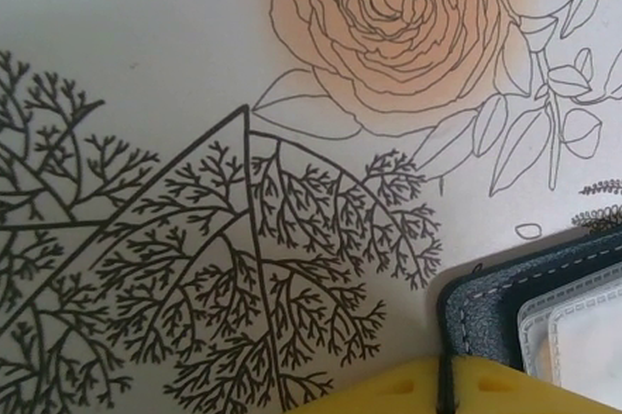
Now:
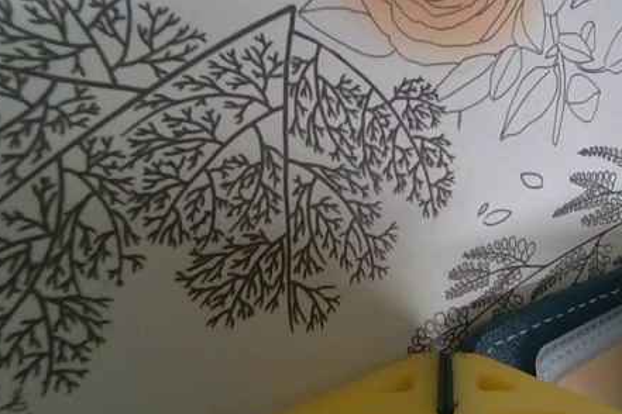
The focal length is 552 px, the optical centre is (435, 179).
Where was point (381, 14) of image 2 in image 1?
[342, 93]
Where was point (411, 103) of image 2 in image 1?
[385, 179]
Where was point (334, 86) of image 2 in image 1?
[301, 178]
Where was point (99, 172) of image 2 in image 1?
[73, 308]
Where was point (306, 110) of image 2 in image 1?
[274, 208]
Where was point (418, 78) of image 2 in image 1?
[391, 151]
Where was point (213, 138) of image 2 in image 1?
[182, 254]
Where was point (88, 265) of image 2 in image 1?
[77, 394]
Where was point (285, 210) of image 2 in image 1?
[265, 309]
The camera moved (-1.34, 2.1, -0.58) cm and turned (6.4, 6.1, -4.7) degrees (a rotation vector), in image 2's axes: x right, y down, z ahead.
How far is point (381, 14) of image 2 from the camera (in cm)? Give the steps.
In image 1: (342, 93)
Lens distortion: small
With the camera's turn undone = (342, 93) rotated by (-6.4, -6.1, 4.7) degrees = (287, 144)
Disparity in y = 144 − 14 = 130 px
Pixels from centre = 144 − 179 = -35 px
Depth = (focal length × move down − pixels from centre × move ahead) ÷ disparity = (552 × 2.1 − (-35) × (-0.58)) ÷ 130 = (1159.2 − 20.3) ÷ 130 = 1138.9 ÷ 130 = 8.8 cm
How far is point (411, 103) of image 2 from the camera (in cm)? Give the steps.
In image 1: (385, 179)
Lens distortion: small
With the camera's turn undone = (385, 179) rotated by (-6.4, -6.1, 4.7) degrees = (322, 235)
Disparity in y = 235 − 103 = 132 px
Pixels from centre = 235 − 179 = 56 px
Depth = (focal length × move down − pixels from centre × move ahead) ÷ disparity = (552 × 2.1 − 56 × (-0.58)) ÷ 132 = (1159.2 − (-32.48)) ÷ 132 = 1191.68 ÷ 132 = 9.0 cm
